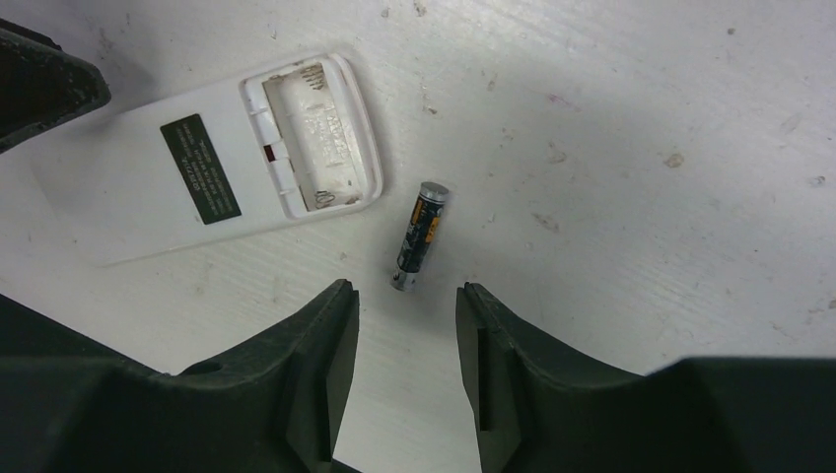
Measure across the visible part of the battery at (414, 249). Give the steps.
Real span ≈ 4.3 cm
Edge pixels: (401, 289), (437, 183)
Apparent span = √((437 − 401)² + (289 − 183)²) = 112 px
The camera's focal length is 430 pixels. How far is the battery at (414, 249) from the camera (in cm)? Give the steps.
Distance = focal length × real span ÷ apparent span = 430 × 4.3 ÷ 112 = 16.5 cm
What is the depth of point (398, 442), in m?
0.202
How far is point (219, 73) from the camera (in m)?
0.154
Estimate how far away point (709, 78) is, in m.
0.128
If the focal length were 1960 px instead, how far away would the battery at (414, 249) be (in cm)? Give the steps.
Distance = focal length × real span ÷ apparent span = 1960 × 4.3 ÷ 112 = 75.2 cm
